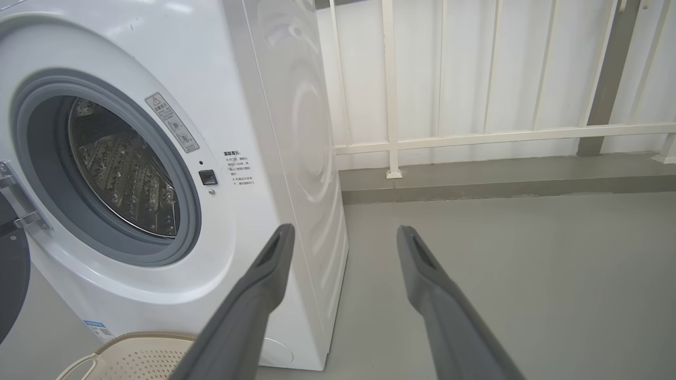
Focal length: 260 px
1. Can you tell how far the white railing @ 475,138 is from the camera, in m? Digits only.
0.999
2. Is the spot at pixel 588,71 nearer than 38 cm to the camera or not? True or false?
False
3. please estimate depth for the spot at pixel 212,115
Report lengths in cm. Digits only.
28.9
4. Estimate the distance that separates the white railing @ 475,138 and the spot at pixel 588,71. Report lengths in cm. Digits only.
44.1
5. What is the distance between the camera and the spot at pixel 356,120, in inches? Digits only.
42.5
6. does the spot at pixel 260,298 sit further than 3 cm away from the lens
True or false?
True
